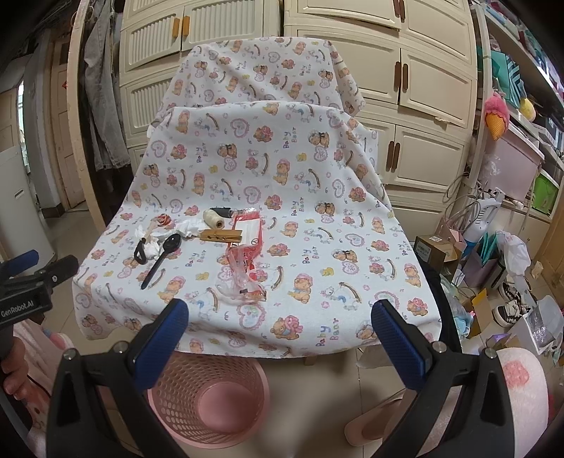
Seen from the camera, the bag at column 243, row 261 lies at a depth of eleven inches.
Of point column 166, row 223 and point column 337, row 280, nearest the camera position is point column 337, row 280.
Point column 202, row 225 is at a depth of thirteen inches.
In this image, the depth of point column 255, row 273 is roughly eleven inches.
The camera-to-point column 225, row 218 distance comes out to fifteen inches.
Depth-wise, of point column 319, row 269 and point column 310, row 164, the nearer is point column 319, row 269.
